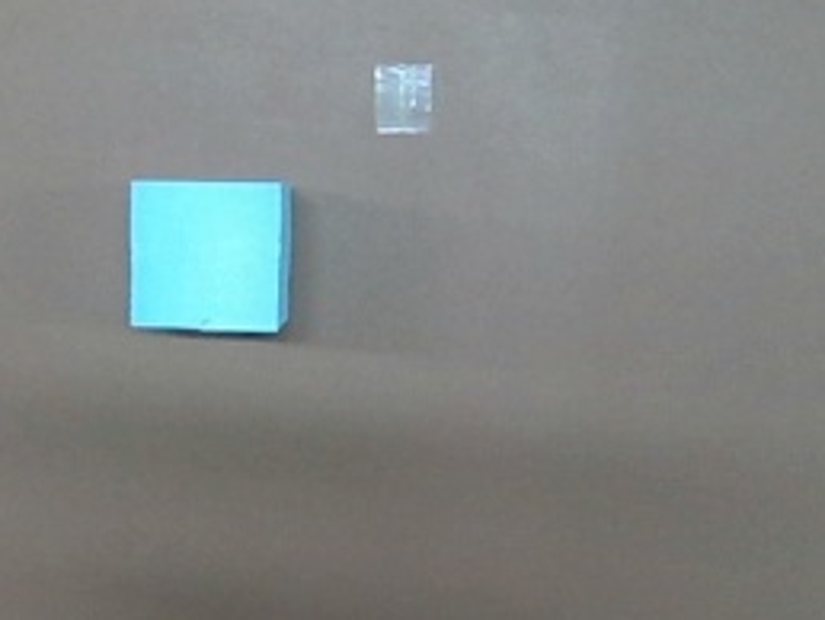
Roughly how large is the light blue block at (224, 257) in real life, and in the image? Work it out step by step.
Actual span ≈ 6.9 cm
Endpoints: (134, 255), (290, 259)
Span in the image = sqrt((290 - 134)^2 + (259 - 255)^2) = 156 px
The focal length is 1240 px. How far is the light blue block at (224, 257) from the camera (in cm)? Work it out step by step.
Distance = focal length * actual span / span in the image = 1240 * 6.9 / 156 = 54.8 cm
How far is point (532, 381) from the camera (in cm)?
55.5
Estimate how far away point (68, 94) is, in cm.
56.3
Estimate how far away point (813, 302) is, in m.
0.54
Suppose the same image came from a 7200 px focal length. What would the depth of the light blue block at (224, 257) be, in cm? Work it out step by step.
Distance = focal length * actual span / span in the image = 7200 * 6.9 / 156 = 318.5 cm
